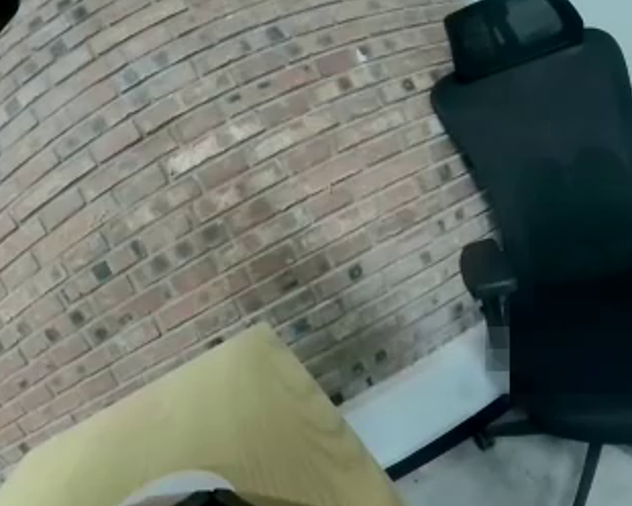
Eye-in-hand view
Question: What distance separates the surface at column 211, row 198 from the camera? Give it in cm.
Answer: Maybe 67.6 centimeters.

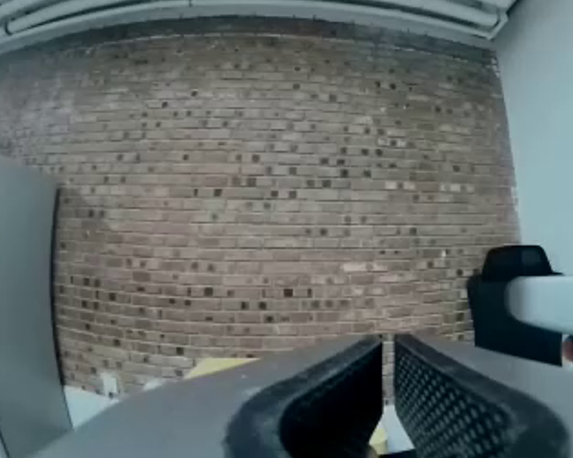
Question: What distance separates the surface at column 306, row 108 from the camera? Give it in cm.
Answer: Maybe 140.6 centimeters.

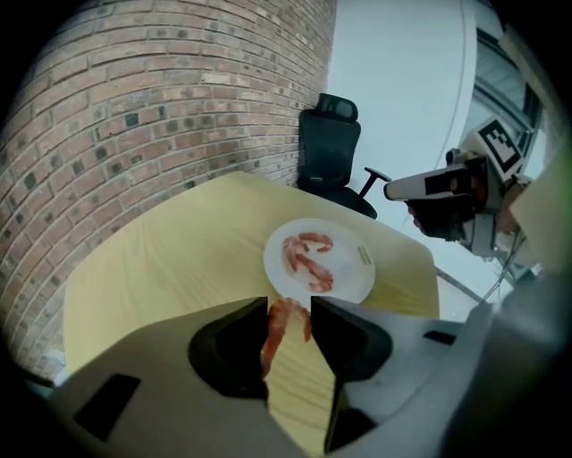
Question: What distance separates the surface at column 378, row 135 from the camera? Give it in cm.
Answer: Maybe 85.9 centimeters.

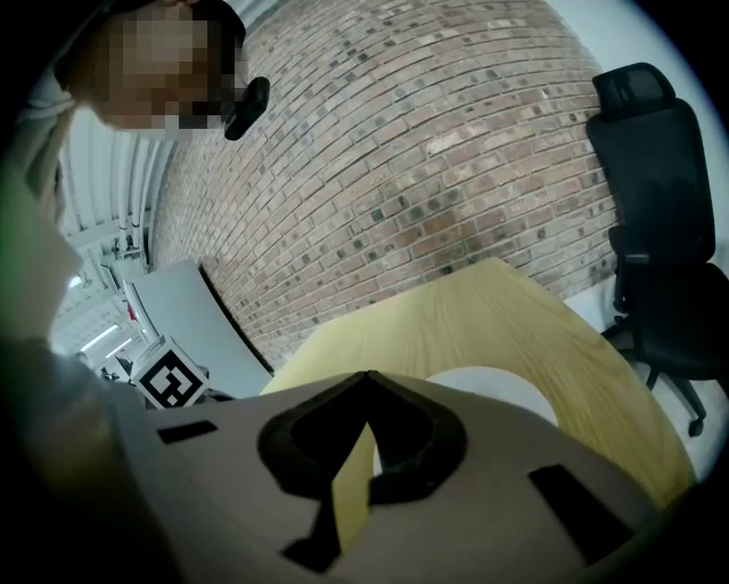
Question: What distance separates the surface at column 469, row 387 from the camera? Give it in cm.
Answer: Maybe 14.2 centimeters.

